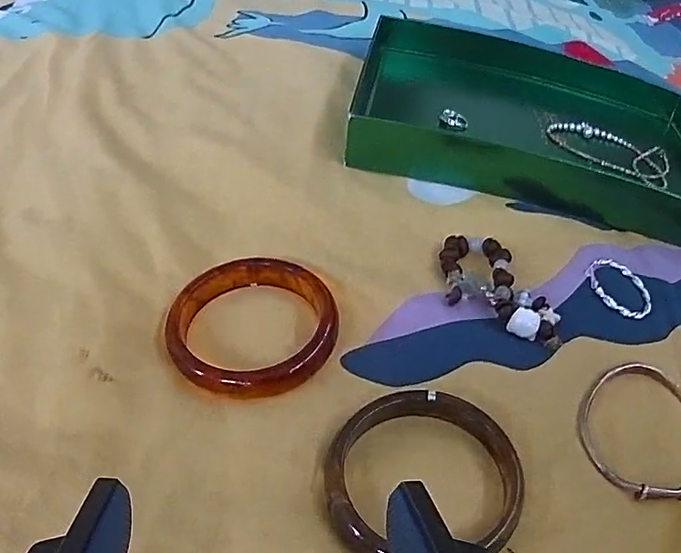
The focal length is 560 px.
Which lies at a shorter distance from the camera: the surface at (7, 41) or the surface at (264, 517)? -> the surface at (264, 517)
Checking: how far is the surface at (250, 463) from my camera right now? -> about 19.3 centimeters
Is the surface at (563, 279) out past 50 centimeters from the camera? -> no
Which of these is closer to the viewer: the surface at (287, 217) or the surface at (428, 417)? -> the surface at (428, 417)
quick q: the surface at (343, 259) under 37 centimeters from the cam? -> yes
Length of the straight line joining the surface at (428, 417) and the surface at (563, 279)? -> about 11.4 centimeters
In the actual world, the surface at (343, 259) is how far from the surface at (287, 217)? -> about 4.1 centimeters
